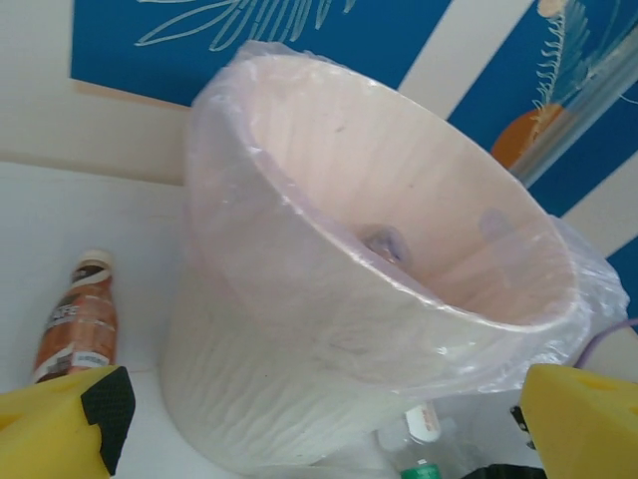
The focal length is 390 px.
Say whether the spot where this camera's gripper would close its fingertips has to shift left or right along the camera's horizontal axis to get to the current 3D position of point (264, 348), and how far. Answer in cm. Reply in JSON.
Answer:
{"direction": "left", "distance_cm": 3.3}

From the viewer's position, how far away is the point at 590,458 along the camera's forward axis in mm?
72

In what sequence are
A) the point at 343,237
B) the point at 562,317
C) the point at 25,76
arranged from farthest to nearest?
the point at 25,76 > the point at 562,317 > the point at 343,237

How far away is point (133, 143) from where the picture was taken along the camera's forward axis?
522mm

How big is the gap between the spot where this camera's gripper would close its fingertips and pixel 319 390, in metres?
0.146

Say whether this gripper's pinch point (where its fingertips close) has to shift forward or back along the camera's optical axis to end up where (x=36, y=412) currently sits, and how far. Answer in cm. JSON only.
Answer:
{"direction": "back", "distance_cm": 2.5}

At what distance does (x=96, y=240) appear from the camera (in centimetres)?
45.9

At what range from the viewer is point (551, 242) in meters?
0.287

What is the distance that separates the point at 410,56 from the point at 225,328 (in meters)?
0.480

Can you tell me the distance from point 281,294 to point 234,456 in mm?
218

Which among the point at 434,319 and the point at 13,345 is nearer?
the point at 434,319

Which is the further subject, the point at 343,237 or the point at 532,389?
the point at 343,237

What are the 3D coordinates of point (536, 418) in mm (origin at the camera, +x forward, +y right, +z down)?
(89, 50, 41)

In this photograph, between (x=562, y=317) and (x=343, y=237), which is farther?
(x=562, y=317)

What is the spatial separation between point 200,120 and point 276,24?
12.51 inches

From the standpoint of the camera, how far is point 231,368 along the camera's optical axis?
258 millimetres

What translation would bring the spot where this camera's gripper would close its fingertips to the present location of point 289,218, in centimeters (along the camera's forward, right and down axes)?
(7.7, -1.5, -4.4)

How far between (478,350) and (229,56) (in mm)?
442

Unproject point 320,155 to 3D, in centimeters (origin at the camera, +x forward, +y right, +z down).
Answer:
(39.0, 0.1, -8.3)

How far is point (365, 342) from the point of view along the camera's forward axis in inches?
7.41

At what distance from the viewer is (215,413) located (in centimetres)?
30.2

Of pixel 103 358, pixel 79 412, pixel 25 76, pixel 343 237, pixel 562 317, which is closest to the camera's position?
pixel 79 412

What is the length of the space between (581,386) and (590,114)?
32.88 inches

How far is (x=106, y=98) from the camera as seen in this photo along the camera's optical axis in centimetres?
46.9

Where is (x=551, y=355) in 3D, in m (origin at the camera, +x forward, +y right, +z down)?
(0.221, 0.132, 0.066)

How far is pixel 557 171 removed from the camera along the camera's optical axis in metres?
0.781

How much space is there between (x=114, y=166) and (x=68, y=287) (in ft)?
0.661
